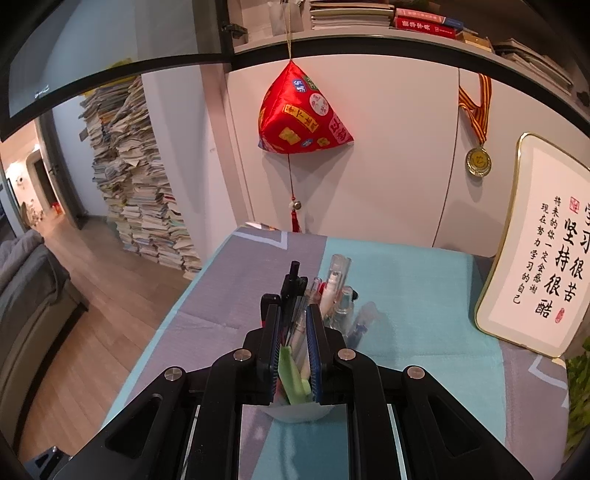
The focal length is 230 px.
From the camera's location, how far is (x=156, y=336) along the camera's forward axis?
0.798 ft

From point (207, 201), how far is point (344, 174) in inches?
15.29

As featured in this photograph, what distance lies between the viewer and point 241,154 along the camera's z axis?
54.9cm

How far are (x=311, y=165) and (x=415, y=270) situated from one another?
346 millimetres

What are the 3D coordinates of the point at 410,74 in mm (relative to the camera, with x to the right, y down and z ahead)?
(228, -344, 293)

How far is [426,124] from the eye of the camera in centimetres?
35.0

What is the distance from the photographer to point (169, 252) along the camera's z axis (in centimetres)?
107.1

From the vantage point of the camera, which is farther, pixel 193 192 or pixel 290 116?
pixel 193 192

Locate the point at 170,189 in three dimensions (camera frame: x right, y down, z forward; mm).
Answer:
(-483, -248, 777)

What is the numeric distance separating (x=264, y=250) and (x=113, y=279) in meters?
1.378

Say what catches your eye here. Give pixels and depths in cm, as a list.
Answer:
- green pen (293, 376): 10.8 cm

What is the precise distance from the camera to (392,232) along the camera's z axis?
0.548 meters

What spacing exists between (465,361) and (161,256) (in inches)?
53.30

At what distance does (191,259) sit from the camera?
3.261 ft

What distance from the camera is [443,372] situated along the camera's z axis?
174 mm

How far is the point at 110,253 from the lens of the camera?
1.355 metres

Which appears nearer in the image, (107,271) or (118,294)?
(118,294)

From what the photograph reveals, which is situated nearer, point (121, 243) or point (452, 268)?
point (452, 268)
